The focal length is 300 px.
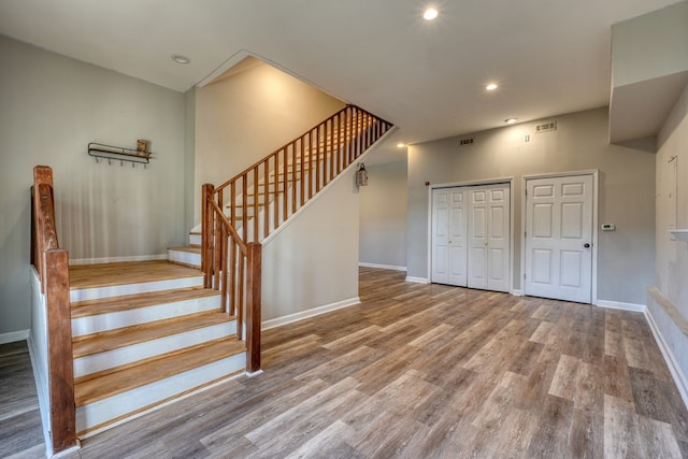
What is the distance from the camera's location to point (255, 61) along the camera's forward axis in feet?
15.3

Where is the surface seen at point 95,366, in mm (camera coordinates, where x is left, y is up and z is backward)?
(1668, -915, -2029)

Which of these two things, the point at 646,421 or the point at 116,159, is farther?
the point at 116,159

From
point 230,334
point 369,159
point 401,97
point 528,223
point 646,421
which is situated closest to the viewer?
point 646,421

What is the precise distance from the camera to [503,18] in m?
2.62

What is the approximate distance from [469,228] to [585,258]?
187 cm

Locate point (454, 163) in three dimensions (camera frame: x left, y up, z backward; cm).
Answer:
(-223, 133, -612)

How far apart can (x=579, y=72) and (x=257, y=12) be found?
361 cm

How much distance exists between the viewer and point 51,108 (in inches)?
137

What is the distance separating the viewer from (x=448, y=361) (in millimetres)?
2791

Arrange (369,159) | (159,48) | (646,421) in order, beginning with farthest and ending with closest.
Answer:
(369,159)
(159,48)
(646,421)

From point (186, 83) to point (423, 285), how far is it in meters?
5.44

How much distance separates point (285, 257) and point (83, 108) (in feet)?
9.97

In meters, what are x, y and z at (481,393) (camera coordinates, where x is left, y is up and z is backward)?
(-1.03, -1.23, -2.27)

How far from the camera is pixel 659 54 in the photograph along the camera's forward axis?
2568 millimetres

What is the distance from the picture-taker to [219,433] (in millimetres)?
1814

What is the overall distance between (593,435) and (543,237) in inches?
157

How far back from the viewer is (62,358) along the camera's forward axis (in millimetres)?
1694

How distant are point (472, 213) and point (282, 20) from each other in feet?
15.6

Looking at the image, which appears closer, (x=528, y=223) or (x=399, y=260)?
(x=528, y=223)

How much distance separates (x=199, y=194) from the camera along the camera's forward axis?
14.3 feet

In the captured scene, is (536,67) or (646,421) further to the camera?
(536,67)

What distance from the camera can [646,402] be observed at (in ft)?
7.09
